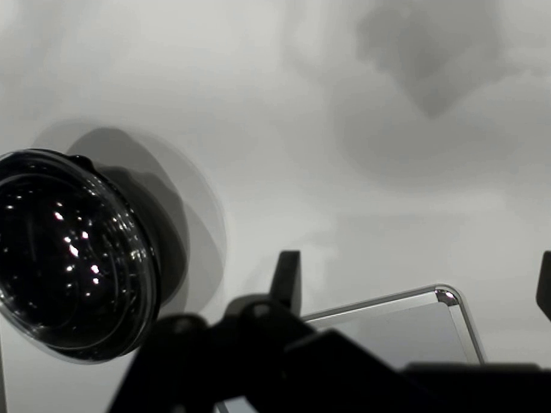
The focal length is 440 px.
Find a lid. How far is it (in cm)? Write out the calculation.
Location: (65, 263)
Opposite edges: (13, 152), (112, 357)
Size in the image = sqrt((112 - 13)^2 + (357 - 152)^2) = 228 px
True size ≈ 25.3 cm
Depth = focal length * true size / size in the image = 440 * 25.3 / 228 = 48.8 cm
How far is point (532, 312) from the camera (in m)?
0.449
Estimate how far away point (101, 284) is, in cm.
52.8
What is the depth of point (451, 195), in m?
0.441
